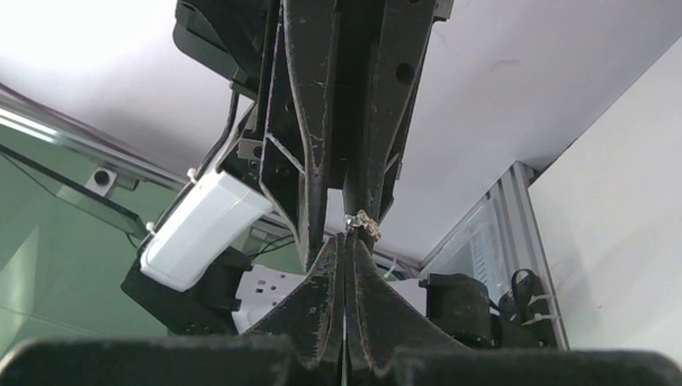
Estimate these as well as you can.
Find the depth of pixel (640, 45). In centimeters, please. About 59.0 cm.
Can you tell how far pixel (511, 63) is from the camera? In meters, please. About 0.632 m.
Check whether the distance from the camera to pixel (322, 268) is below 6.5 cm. nope
